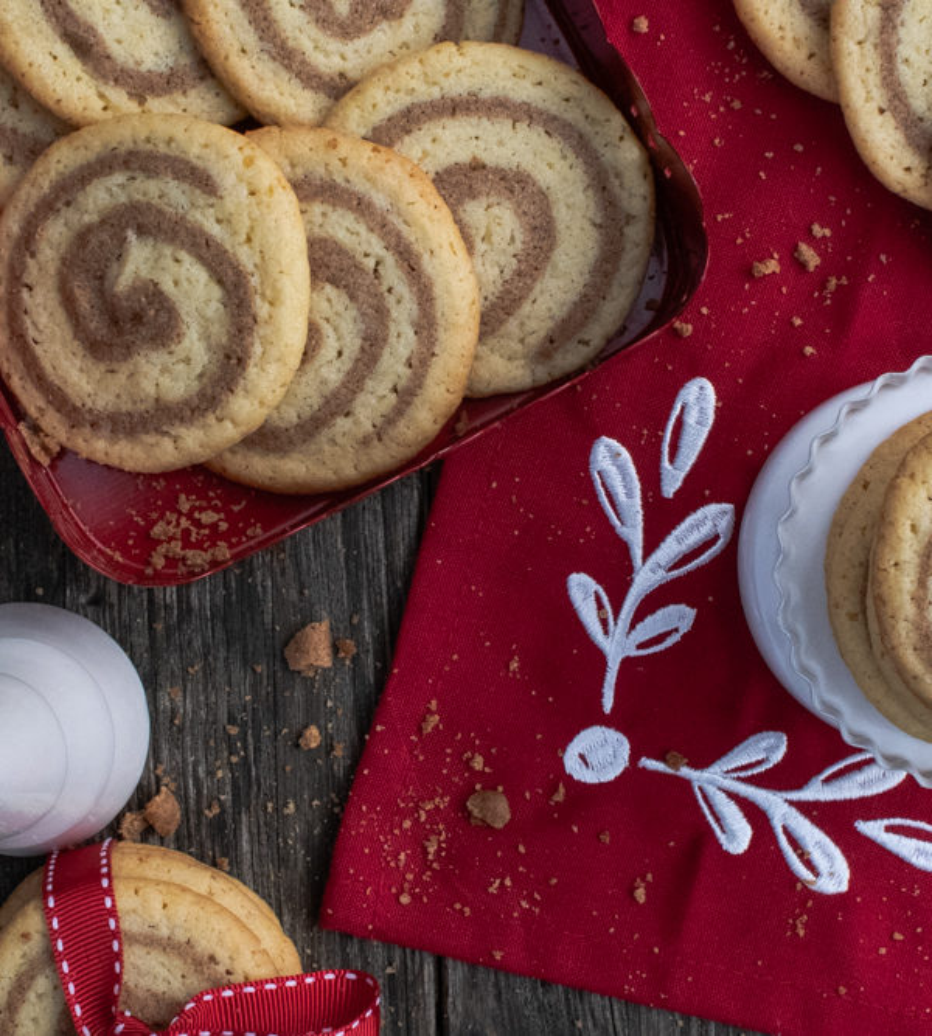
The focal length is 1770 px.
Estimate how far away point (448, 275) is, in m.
0.306
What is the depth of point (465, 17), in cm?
32.1
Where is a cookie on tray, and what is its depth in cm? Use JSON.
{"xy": [365, 320], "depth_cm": 31.1}
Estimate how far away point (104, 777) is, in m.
0.323
